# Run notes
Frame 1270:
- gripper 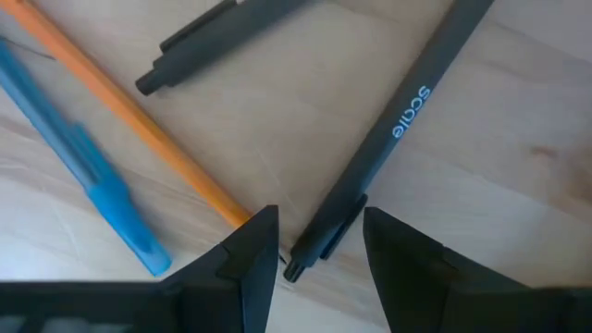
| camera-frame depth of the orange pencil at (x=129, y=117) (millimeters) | 107 |
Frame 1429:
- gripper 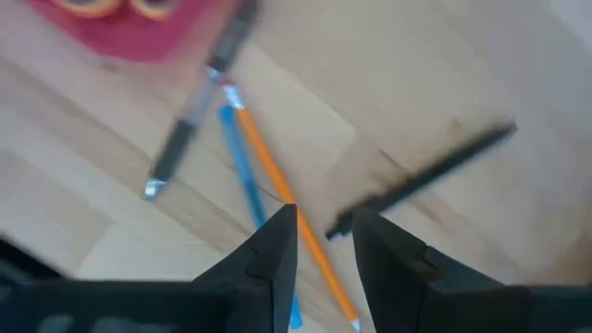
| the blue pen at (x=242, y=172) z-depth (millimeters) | 191 |
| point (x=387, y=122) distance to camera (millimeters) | 198 |
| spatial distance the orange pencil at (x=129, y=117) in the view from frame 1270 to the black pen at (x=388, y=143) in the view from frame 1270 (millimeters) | 92 |
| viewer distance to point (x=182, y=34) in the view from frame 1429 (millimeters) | 180 |
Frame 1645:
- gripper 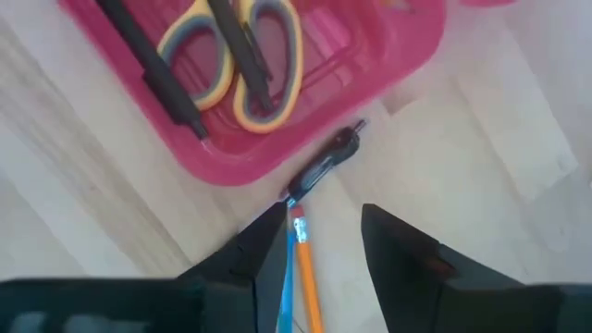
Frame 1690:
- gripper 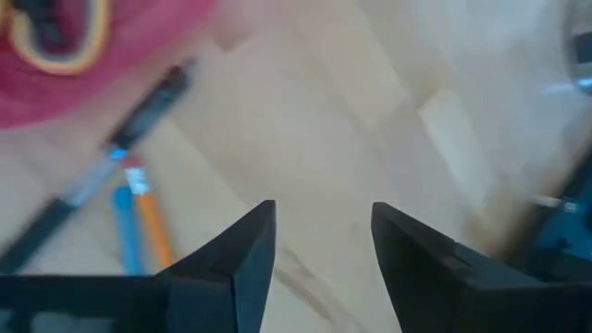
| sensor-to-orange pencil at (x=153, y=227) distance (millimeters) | 164 |
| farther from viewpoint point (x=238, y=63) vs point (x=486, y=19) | point (x=486, y=19) |
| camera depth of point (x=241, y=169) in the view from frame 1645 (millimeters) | 166 |
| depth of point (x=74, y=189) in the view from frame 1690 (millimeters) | 150 |
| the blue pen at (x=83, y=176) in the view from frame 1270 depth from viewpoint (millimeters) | 111 |
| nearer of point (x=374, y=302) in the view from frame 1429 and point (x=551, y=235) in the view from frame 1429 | point (x=374, y=302) in the view from frame 1429 |
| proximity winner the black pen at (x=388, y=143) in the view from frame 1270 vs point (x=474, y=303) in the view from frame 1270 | point (x=474, y=303) in the view from frame 1270 |
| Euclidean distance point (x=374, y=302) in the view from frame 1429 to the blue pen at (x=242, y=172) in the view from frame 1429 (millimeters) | 127 |
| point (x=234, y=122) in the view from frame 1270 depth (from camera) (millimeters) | 109 |
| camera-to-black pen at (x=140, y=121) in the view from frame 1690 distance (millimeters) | 156 |
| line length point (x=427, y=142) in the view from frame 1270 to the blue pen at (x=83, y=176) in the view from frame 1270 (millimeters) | 127 |
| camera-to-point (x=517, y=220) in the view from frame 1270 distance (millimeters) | 113 |
